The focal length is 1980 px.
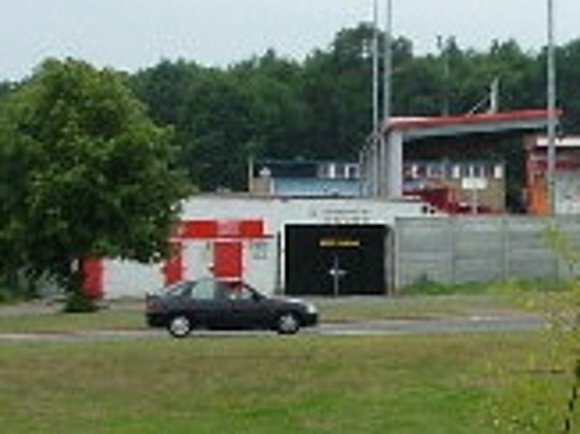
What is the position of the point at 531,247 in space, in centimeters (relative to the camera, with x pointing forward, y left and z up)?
(6048, -738, -93)

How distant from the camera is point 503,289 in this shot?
157 inches

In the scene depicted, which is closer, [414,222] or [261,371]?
[261,371]

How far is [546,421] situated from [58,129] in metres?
47.1

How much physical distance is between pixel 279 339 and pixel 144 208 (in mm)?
16823

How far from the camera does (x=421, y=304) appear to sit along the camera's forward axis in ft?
166

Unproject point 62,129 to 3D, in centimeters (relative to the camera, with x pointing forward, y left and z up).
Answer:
(4980, 550, 214)

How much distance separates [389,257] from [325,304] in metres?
8.01

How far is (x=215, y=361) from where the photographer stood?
30.6 m

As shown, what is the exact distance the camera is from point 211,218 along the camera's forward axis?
212 ft

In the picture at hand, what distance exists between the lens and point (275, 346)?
3243cm

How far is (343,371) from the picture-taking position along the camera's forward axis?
96.5 ft

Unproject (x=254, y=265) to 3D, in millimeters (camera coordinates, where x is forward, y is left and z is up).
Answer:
(64238, 1099, -1534)

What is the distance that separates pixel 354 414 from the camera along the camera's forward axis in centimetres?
2612

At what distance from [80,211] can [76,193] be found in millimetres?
518

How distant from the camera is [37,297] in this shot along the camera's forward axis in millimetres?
70035

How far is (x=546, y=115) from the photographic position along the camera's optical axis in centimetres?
7405

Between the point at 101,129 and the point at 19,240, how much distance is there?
3.38 metres

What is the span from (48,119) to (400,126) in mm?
29703

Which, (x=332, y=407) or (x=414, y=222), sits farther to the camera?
(x=414, y=222)

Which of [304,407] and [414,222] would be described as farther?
[414,222]
